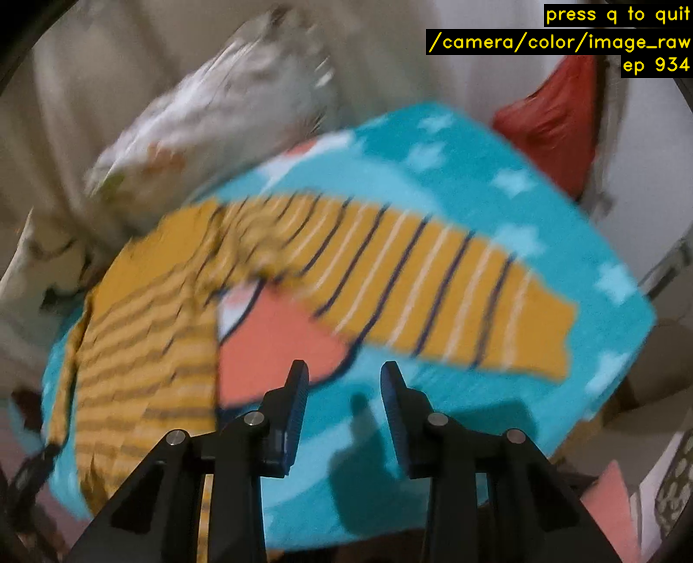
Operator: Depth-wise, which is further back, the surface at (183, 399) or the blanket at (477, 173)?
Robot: the blanket at (477, 173)
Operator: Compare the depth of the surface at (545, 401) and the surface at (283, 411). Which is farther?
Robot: the surface at (545, 401)
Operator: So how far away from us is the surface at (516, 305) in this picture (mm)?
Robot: 170 mm
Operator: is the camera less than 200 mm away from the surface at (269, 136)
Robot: no
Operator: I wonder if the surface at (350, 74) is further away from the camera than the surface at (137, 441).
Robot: yes
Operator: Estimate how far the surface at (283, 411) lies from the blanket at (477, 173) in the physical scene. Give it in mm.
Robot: 297 mm
